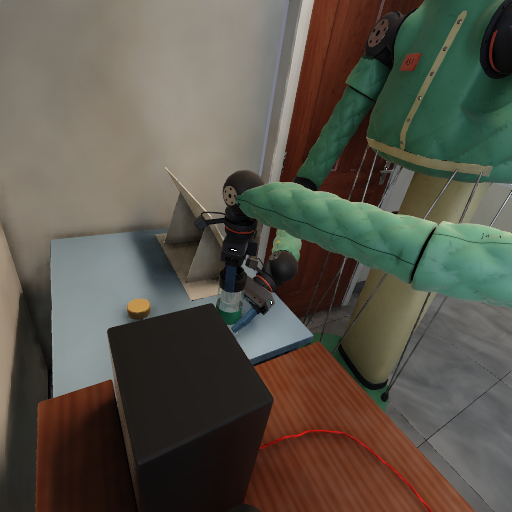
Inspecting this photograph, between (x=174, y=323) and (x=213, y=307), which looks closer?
(x=174, y=323)

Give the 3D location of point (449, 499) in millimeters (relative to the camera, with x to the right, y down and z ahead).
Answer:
(337, 425, 515)

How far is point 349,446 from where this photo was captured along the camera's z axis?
0.567m

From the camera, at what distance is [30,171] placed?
920 mm

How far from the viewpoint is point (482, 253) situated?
33.4 centimetres

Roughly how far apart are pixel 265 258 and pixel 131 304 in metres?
0.854

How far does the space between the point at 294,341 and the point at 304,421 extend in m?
0.214

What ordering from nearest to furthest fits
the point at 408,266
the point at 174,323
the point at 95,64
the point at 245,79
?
the point at 408,266, the point at 174,323, the point at 95,64, the point at 245,79

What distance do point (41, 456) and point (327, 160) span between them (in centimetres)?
108.7

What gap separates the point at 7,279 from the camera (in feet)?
2.983

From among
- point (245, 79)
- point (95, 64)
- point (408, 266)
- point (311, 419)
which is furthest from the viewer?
point (245, 79)

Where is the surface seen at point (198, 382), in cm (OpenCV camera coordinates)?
(-6.5, 14.4, 33.5)

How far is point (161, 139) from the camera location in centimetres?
106.4

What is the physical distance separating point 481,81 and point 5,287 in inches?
53.28

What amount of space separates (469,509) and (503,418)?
4.880 feet

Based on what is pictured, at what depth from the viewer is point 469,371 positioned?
1.823m

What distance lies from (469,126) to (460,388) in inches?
63.60

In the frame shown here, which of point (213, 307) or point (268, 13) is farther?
point (268, 13)

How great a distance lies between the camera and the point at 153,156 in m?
1.080

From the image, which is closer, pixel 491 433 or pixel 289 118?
pixel 289 118

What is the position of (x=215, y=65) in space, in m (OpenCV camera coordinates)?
(-0.141, -0.664, 1.030)

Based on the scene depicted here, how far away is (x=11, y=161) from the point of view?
0.884 metres

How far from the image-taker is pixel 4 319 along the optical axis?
0.808 meters
